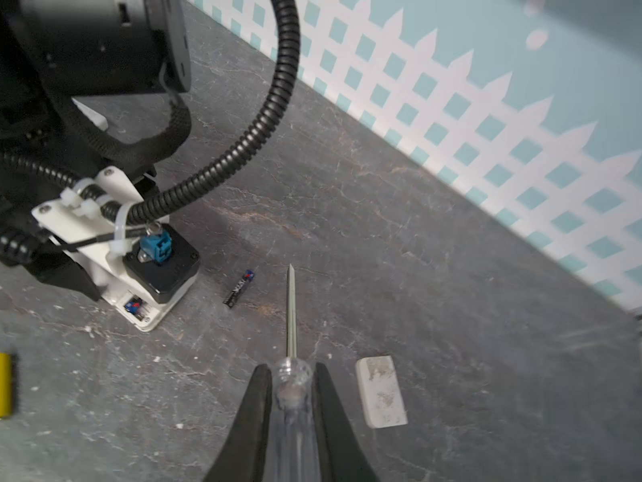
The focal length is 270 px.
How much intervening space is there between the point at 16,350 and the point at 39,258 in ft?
0.330

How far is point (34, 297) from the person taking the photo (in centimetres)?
21.2

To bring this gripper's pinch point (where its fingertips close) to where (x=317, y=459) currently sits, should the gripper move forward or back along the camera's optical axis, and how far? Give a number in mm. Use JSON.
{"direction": "back", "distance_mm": 35}

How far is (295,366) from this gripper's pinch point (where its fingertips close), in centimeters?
0.9

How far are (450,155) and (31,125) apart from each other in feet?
1.789

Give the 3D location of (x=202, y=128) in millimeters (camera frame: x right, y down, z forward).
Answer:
(-175, -154, 373)

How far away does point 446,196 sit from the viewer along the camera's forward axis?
0.472 metres

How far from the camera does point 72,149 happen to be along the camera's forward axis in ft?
0.473

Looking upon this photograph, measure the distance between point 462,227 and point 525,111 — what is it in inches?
6.90

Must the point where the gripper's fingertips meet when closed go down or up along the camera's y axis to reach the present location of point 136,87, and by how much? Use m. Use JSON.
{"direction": "up", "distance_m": 0.117}

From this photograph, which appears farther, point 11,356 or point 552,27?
point 552,27

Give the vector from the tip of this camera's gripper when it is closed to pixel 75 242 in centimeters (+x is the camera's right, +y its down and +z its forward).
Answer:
(-13.1, -4.6, 4.7)

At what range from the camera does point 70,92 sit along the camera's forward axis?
11.5 cm

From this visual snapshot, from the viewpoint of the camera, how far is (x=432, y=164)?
0.528 metres

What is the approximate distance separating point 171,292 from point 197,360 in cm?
12.0

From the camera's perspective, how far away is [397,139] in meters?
0.536

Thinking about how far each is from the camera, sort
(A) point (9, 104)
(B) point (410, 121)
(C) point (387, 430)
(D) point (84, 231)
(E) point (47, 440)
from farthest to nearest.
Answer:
(B) point (410, 121) → (C) point (387, 430) → (E) point (47, 440) → (D) point (84, 231) → (A) point (9, 104)

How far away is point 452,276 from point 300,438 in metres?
0.366

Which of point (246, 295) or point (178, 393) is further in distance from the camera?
point (246, 295)

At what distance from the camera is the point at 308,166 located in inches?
15.92

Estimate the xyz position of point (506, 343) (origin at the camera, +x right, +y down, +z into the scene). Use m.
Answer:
(0.221, 0.115, 0.358)

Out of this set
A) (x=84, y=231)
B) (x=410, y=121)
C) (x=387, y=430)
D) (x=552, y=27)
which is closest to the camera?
(x=84, y=231)

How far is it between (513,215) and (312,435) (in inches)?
22.01

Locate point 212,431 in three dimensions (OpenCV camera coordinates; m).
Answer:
(-0.088, 0.143, 0.214)

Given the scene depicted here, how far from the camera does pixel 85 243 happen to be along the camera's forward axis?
14.1 cm

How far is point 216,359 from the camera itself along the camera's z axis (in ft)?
0.786

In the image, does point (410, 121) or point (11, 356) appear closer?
point (11, 356)
